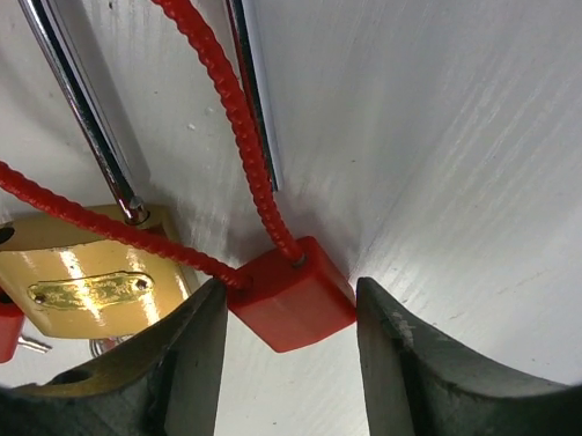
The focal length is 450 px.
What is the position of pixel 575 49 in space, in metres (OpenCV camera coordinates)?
(0.066, -0.039, 0.103)

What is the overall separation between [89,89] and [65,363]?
0.141m

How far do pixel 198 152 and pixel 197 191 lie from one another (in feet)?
0.046

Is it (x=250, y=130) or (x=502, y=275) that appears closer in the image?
(x=250, y=130)

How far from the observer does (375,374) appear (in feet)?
0.356

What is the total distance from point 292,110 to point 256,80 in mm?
13

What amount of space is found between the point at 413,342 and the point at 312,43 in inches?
2.72

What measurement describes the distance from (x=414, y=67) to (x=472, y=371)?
0.070 metres

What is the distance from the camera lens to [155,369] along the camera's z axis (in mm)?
77

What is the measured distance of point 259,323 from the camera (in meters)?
0.142

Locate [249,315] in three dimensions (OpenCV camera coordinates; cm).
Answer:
(-1.3, 3.0, 14.0)

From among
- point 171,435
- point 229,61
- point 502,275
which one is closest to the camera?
point 171,435

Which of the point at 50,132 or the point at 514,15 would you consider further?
the point at 50,132

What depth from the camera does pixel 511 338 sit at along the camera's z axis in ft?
0.600

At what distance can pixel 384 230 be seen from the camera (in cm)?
14.2

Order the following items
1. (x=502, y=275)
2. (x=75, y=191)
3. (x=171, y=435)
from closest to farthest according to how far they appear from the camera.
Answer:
(x=171, y=435) → (x=75, y=191) → (x=502, y=275)

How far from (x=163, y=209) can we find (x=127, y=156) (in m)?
0.019

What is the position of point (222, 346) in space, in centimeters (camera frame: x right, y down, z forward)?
(-2.0, 3.9, 13.5)

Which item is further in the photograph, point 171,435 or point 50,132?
point 50,132

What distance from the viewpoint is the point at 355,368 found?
20.0cm

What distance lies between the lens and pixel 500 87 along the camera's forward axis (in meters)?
0.110

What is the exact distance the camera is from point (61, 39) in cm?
10.0

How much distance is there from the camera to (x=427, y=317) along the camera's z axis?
0.569 ft
